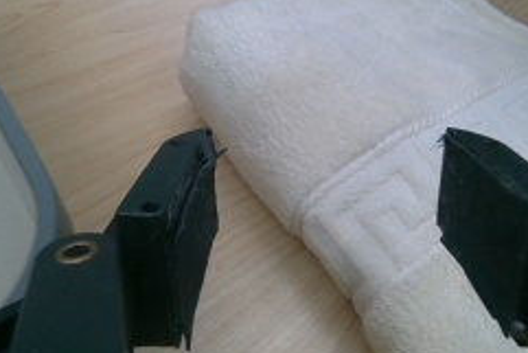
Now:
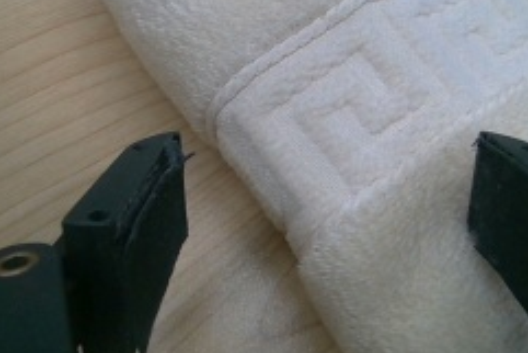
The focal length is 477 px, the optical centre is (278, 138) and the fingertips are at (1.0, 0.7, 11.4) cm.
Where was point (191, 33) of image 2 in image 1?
[285, 160]
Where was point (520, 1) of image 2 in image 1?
[508, 132]
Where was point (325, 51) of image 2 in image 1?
[375, 173]
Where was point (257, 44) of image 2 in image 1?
[330, 168]
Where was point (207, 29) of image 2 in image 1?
[296, 157]
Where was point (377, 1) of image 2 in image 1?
[410, 137]
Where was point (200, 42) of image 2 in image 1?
[291, 166]
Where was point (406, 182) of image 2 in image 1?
[433, 262]
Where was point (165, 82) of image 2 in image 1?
[262, 190]
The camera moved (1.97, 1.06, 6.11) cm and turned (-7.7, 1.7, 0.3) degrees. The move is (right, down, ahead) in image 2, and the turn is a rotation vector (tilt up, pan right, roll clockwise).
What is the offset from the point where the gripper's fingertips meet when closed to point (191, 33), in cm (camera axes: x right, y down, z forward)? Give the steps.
Same point in image 1: (285, 160)
Lens distortion: small
Without the rotation = (285, 160) rotated by (7.7, -1.7, -0.3) degrees = (271, 96)
Parallax in x = 271 - 191 = 80 px
Pixels from centre = 271 - 278 = -7 px
Depth = (focal length · move right - pixels from centre · move ahead) / parallax = (477 · 1.97 - (-7) · 6.11) / 80 = (939.69 - (-42.77)) / 80 = 982.46 / 80 = 12.3 cm
Right of the camera = (x - centre x) · depth / focal length = (191 - 278) · 12.3 / 477 = -2.2 cm
Down from the camera = (y - centre y) · depth / focal length = (33 - 138) · 12.3 / 477 = -2.7 cm
Offset = (right, down, depth) - fingertips = (-2.2, -2.7, 12.3) - (1.0, 0.7, 11.4) = (-3.2, -3.4, 0.9) cm
Would the fingertips close on that exact spot? no
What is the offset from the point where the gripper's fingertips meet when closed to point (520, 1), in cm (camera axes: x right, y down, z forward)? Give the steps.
Same point in image 1: (508, 132)
Lens distortion: small
Without the rotation = (508, 132) rotated by (7.7, -1.7, -0.3) degrees = (493, 67)
Parallax in y = 67 - 1 = 66 px
Pixels from centre = 67 - 138 = -71 px
Depth = (focal length · move down - pixels from centre · move ahead) / parallax = (477 · 1.06 - (-71) · 6.11) / 66 = (505.62 - (-433.81)) / 66 = 939.43 / 66 = 14.2 cm
Right of the camera = (x - centre x) · depth / focal length = (520 - 278) · 14.2 / 477 = 7.2 cm
Down from the camera = (y - centre y) · depth / focal length = (1 - 138) · 14.2 / 477 = -4.1 cm
Offset = (right, down, depth) - fingertips = (7.2, -4.1, 14.2) - (1.0, 0.7, 11.4) = (6.2, -4.8, 2.8) cm
Would the fingertips close on that exact spot? no
